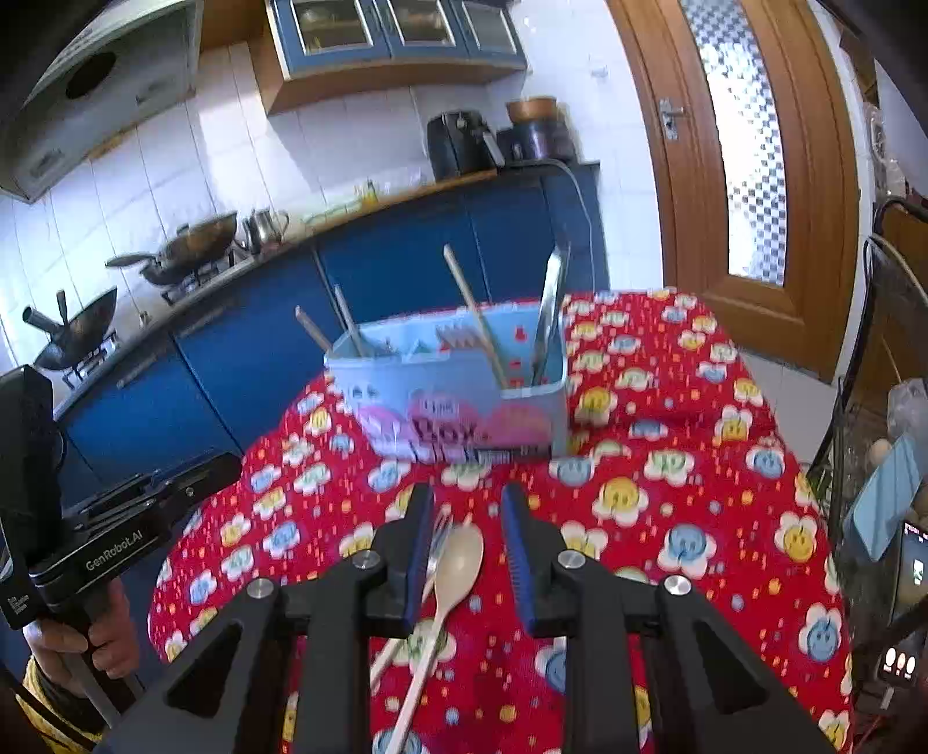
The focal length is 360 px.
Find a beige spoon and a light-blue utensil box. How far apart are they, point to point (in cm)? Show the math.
Beige spoon: pixel (459, 566), depth ~ 21.2 cm
Light-blue utensil box: pixel (427, 404), depth ~ 27.0 cm
Offset in the image plane ~ 10.7 cm
Depth offset = 27.0 - 21.2 = 5.8 cm
Total distance = sqrt(offset in the image plane**2 + depth offset**2) = sqrt(10.7**2 + 5.8**2) = 12.2 cm
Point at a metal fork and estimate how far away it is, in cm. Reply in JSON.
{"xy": [442, 525], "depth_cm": 25.1}
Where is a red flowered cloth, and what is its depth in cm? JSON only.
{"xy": [681, 477], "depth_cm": 22.1}
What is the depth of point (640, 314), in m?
0.43
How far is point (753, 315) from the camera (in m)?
1.05
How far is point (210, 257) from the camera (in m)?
0.72
